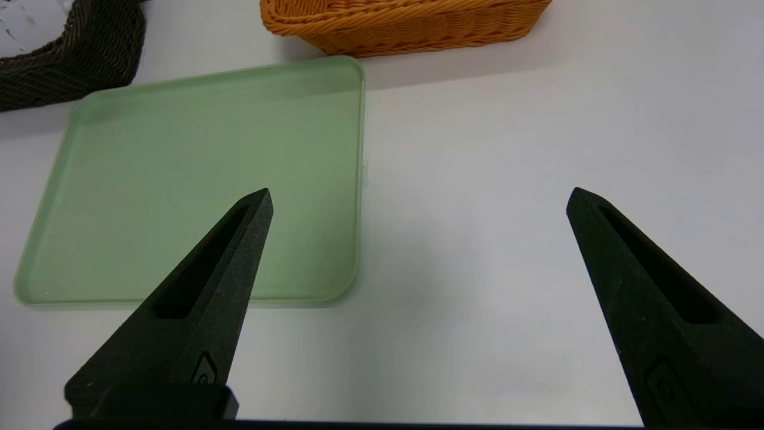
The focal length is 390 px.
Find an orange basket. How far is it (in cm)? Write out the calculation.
Pixel: (354, 27)
Edge pixels: (267, 28), (531, 28)
Span in pixels = 531 - 267 = 264 px
Actual span ~ 25.6 cm
Distance from the camera = focal length * actual span / span in pixels = 390 * 25.6 / 264 = 37.8 cm
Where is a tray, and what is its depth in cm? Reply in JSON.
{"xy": [176, 145], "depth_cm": 44.2}
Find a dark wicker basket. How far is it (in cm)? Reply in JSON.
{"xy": [86, 63], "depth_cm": 43.5}
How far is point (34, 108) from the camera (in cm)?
51.9
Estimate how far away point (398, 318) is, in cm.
32.6
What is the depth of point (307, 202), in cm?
38.1
